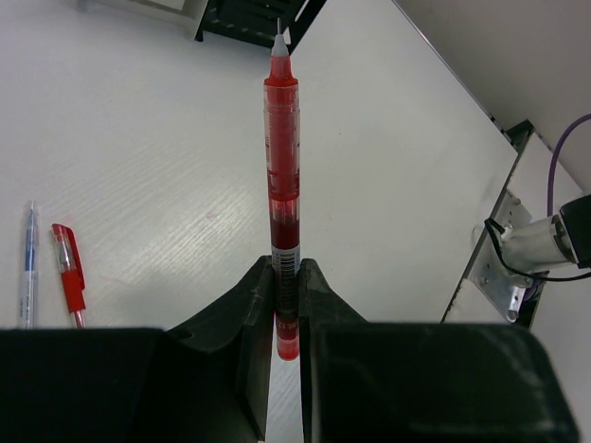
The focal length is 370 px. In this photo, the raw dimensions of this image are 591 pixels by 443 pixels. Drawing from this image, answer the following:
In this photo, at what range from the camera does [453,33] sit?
0.670 meters

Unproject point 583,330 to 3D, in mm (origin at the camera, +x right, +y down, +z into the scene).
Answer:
(443, 168, 554)

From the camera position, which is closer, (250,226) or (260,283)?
(260,283)

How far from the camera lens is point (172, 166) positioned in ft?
1.091

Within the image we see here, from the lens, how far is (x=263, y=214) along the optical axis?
36.0cm

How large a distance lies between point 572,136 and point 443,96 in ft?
0.902

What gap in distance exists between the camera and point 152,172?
1.056 ft

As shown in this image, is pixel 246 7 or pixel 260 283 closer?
pixel 260 283

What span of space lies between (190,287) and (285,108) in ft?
0.785

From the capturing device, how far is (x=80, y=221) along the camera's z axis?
0.925 ft

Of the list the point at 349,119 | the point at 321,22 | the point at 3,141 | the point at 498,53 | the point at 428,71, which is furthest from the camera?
the point at 498,53

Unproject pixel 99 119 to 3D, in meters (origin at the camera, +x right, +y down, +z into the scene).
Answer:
(-0.167, -0.087, 0.316)

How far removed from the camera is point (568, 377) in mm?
498

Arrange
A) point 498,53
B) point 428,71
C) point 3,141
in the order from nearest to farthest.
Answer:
point 3,141
point 428,71
point 498,53

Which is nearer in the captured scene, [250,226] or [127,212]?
[127,212]

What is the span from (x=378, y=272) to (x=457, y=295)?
121 mm

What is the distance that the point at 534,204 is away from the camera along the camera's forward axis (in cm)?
60.1

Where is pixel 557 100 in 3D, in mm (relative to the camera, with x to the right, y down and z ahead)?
(461, -212, 638)

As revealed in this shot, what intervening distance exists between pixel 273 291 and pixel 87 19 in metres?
0.355

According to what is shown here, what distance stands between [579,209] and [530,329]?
0.183 m

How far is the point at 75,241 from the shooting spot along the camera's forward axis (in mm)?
274

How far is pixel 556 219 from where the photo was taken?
442mm

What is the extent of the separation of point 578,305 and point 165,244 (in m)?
0.625
